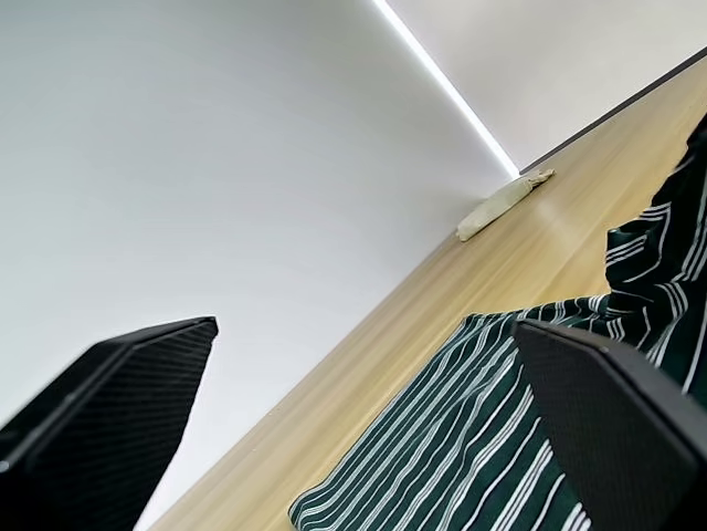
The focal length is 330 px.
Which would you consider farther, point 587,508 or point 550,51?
point 550,51

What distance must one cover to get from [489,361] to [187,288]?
0.560 metres

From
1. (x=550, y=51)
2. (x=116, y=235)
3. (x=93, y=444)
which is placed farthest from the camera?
(x=550, y=51)

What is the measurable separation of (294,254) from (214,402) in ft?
1.089

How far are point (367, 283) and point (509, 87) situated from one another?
27.03 inches

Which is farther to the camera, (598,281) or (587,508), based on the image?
(598,281)

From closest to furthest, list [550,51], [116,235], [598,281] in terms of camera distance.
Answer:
1. [598,281]
2. [116,235]
3. [550,51]

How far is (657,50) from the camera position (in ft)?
2.209

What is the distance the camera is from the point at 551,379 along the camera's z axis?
8.1 cm

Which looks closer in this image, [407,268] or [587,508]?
[587,508]

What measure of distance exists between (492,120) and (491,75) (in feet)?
0.392

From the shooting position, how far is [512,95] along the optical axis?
943 mm

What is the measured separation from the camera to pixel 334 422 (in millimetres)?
457

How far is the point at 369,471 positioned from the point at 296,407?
0.337 m

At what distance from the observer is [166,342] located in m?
0.074

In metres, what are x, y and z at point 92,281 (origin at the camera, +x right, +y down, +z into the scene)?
(-0.467, -0.009, 0.584)

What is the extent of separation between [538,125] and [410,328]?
0.769m

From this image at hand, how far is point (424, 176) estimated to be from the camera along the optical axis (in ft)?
3.007

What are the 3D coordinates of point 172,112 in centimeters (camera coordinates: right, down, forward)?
(-37.9, -35.3, 67.8)

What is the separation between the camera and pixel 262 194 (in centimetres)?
72.2

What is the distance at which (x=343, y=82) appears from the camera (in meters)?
0.842

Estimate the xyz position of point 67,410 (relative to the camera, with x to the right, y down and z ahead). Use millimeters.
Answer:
(-46, 19, 52)

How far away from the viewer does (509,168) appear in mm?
1061
